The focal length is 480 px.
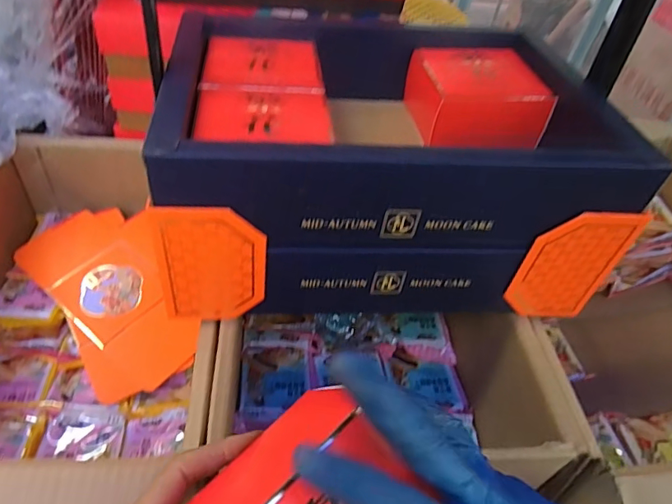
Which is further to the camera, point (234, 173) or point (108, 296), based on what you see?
point (108, 296)

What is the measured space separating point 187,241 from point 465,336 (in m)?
0.349

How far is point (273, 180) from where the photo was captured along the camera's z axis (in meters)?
0.328

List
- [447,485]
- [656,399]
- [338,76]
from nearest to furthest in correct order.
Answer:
1. [447,485]
2. [338,76]
3. [656,399]

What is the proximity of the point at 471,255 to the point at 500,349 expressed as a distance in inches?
5.11

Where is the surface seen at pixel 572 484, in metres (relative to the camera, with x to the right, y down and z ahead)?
(0.197, 0.196, 0.416)

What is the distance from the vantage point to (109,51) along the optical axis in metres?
0.498

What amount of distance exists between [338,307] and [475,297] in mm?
121

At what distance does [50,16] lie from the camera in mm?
495

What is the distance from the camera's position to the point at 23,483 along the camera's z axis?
0.295 meters

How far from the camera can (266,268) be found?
37.4 cm

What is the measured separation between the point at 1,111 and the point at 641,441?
0.793m

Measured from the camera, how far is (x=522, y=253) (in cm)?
40.1

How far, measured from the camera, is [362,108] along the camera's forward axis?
52.9cm

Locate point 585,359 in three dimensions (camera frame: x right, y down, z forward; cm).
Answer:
(33.4, 14.5, 67.0)

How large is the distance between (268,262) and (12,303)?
35.9 cm

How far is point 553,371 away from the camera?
0.419 meters

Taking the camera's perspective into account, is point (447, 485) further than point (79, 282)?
No

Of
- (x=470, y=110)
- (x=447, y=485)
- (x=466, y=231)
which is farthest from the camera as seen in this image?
(x=470, y=110)

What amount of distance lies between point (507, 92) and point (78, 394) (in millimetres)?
524

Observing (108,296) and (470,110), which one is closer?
(470,110)

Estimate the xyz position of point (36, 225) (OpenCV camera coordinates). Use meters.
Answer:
(-0.397, -0.035, 0.619)

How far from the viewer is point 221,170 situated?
0.313 meters
